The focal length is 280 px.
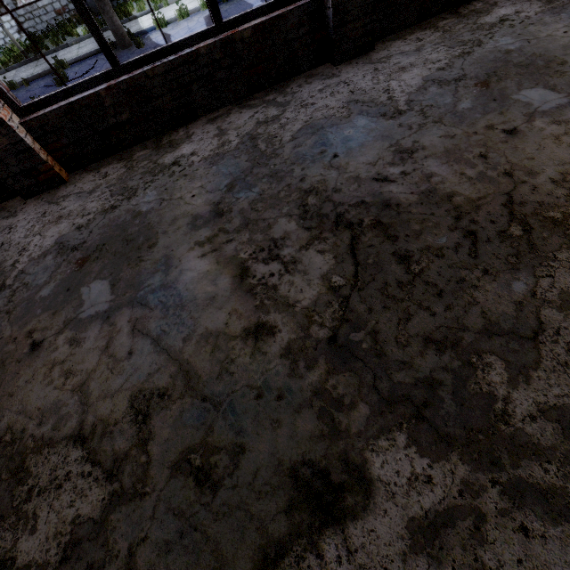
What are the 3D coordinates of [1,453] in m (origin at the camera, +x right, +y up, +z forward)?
(-1.93, -1.15, 1.94)

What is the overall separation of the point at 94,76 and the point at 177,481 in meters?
4.25

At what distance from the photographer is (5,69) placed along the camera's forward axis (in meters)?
12.9

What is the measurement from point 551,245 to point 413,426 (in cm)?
153

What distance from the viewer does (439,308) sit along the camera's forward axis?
1.83 metres

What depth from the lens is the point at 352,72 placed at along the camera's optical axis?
3711mm

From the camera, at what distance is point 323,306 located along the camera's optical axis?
2.01 metres

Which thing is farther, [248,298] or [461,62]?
[461,62]

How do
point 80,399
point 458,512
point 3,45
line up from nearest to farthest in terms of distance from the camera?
point 458,512
point 80,399
point 3,45

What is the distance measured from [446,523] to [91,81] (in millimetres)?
5031

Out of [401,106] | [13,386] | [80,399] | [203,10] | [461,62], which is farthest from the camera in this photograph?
[203,10]

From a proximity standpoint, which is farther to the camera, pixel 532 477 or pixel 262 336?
pixel 262 336

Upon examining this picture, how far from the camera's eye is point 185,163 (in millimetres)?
3396

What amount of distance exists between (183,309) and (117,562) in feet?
4.83

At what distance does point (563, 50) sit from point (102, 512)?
5641mm

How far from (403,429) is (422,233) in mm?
1386

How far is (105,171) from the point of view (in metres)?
3.71

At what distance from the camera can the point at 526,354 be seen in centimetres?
159

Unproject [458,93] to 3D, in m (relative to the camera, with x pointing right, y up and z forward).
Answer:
(1.82, 2.02, 3.00)

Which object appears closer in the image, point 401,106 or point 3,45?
point 401,106

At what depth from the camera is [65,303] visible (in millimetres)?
2576

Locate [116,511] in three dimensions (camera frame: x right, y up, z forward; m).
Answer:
(-0.95, -1.28, 1.61)

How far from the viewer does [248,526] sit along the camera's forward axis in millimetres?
1445
